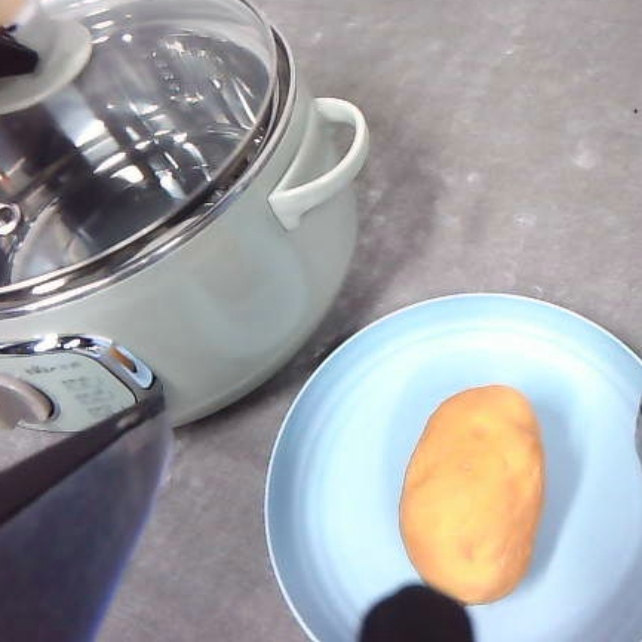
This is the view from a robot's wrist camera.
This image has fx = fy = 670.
Question: If the smooth oval potato near [475, 478] got shoved away from the knob near [6, 401], would it move to the right from the camera's view?
Answer: Yes

Question: If the smooth oval potato near [475, 478] were knocked straight sideways toward the farther of the photo's left and right edges, which edge would it head for, right or left?
Answer: Left

Question: Were the photo reflected across its horizontal midline, where would the light-blue plate near [604, 578] end up, right or left?
Answer: Right

